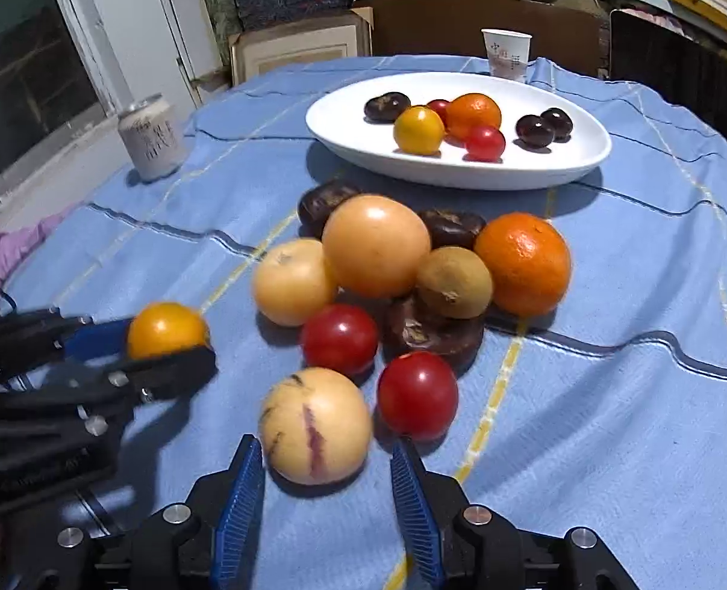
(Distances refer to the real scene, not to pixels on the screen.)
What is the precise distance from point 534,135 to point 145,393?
0.309m

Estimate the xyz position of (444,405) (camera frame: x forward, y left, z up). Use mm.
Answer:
(113, -26, -35)

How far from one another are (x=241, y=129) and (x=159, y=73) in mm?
1207

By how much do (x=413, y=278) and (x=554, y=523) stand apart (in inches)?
4.15

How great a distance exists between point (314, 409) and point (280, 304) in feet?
0.194

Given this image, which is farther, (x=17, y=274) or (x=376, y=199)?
(x=17, y=274)

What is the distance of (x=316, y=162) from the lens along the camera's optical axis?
30.0cm

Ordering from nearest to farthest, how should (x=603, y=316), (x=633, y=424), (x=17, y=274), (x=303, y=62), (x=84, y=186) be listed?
(x=633, y=424) → (x=603, y=316) → (x=17, y=274) → (x=84, y=186) → (x=303, y=62)

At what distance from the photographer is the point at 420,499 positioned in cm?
8.1

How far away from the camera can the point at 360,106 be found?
0.342 metres

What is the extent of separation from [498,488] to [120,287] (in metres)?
0.253

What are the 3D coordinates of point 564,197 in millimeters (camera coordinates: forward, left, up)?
(231, -143, 74)

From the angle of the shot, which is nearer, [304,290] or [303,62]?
[304,290]

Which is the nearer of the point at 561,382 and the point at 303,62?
the point at 561,382

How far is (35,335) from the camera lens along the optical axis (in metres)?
0.120

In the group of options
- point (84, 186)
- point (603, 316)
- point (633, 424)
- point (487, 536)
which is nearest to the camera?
point (487, 536)

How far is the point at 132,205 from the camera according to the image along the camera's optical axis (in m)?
0.313

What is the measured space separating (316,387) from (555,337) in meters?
0.111

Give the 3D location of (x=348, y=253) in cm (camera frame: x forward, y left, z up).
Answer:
(14.1, 0.6, 1.6)

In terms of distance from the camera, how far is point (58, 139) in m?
0.898

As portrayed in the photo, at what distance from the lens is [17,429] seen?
2.58 inches

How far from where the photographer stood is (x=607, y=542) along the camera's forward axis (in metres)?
0.087

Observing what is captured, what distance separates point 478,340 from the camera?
0.458 ft
